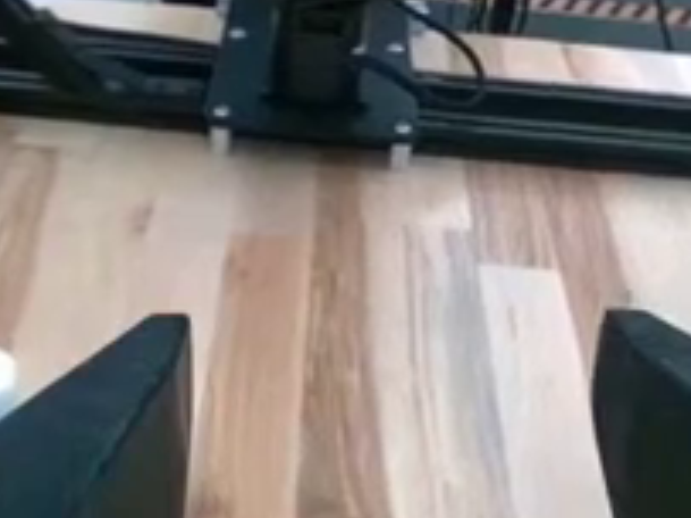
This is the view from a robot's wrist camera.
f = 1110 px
excess range of point (416, 100) relative to point (621, 448): 58 cm.
excess range of point (389, 151) relative to point (5, 209): 9 cm.
point (621, 243) ↔ point (389, 151) distance: 15 cm.
depth of point (621, 243): 62 cm.
point (505, 240) distance to camera: 61 cm.
point (59, 110) range from camera: 66 cm.
